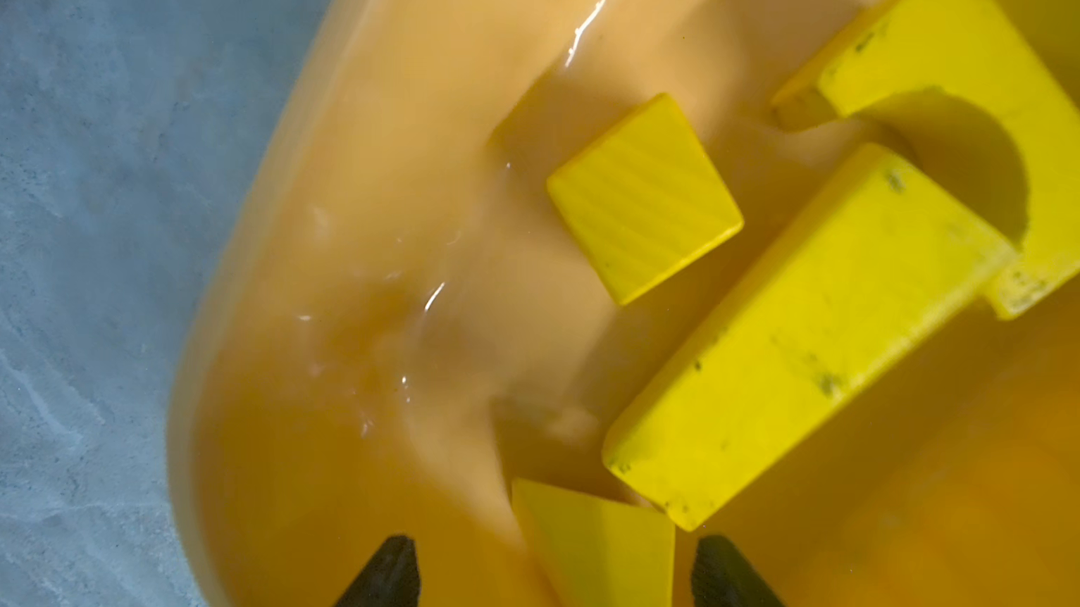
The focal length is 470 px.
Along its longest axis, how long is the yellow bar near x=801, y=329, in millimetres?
Maybe 86 millimetres.
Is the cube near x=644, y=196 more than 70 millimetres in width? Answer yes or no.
No
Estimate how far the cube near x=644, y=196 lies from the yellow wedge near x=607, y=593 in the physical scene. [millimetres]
It comes to 88 millimetres.
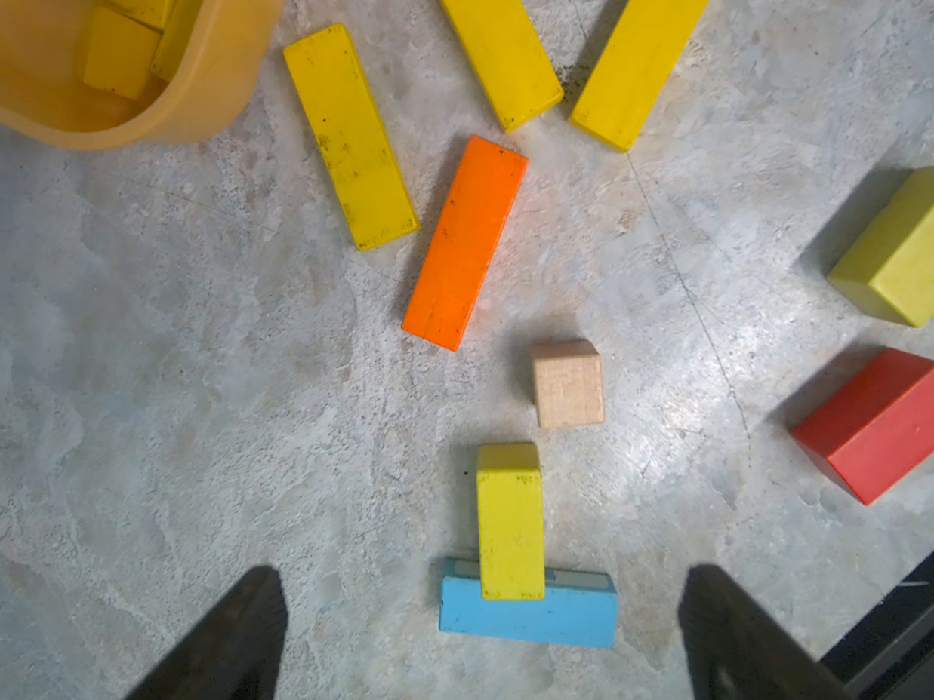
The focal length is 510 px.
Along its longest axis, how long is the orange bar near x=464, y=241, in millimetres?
Maybe 88 millimetres.
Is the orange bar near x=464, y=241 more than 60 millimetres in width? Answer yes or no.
No
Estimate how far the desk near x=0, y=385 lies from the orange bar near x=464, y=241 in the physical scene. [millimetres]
It comes to 252 millimetres.
